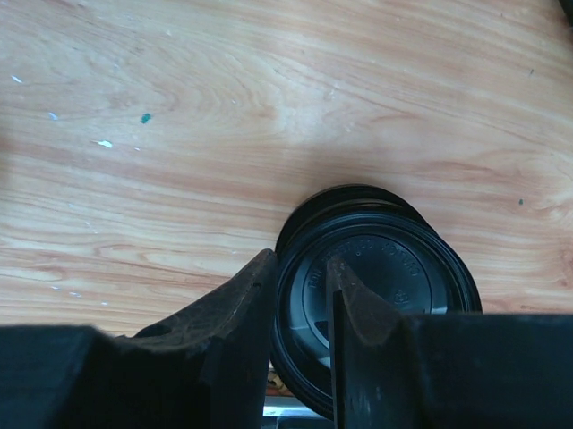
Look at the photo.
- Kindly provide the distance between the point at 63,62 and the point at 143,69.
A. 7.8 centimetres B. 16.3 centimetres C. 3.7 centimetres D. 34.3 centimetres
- C
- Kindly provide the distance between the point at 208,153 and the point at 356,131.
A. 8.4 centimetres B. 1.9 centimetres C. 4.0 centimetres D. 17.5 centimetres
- A
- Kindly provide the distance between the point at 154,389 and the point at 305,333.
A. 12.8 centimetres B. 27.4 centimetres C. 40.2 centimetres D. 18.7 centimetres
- A
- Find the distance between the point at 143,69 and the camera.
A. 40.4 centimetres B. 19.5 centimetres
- B
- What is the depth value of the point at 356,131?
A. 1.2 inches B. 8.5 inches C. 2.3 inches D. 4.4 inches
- B
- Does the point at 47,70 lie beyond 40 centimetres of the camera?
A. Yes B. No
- B
